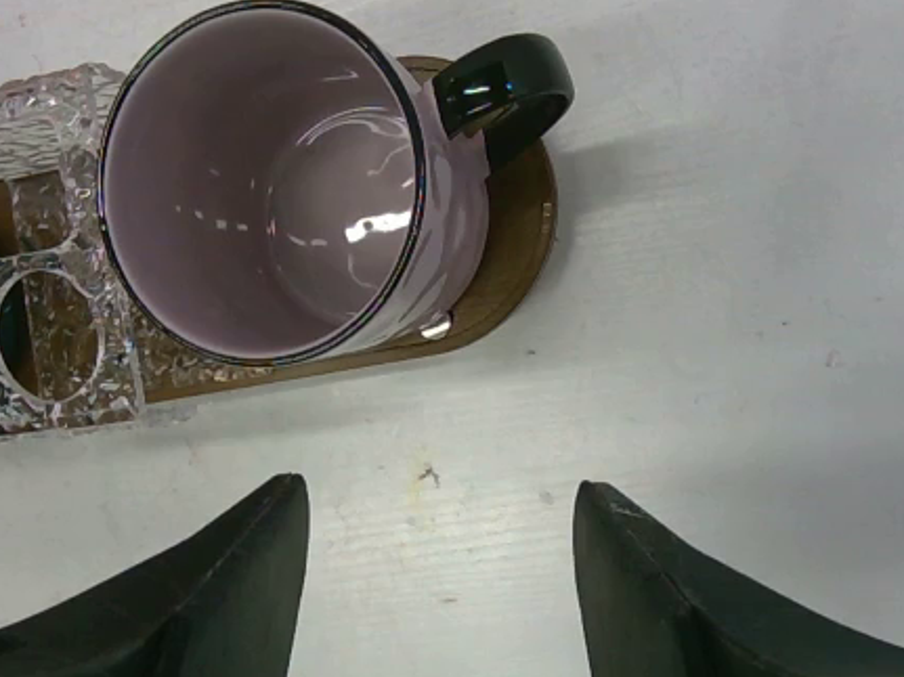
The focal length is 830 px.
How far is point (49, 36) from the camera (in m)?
0.337
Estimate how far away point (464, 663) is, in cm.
31.9
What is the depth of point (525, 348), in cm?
29.9
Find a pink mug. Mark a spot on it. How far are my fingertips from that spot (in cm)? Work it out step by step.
Where the fingertips would meet: at (436, 497), depth ~ 14.9 cm
Pink mug: at (296, 212), depth ~ 27.6 cm
Forward = object depth - fingertip depth = 27.6 - 14.9 = 12.7 cm
Right of the fingertips ~ -4.9 cm
Down from the fingertips ~ -7.9 cm
Distance = sqrt(forward**2 + right**2 + down**2) = sqrt(12.7**2 + (-4.9)**2 + (-7.9)**2) = 15.7 cm
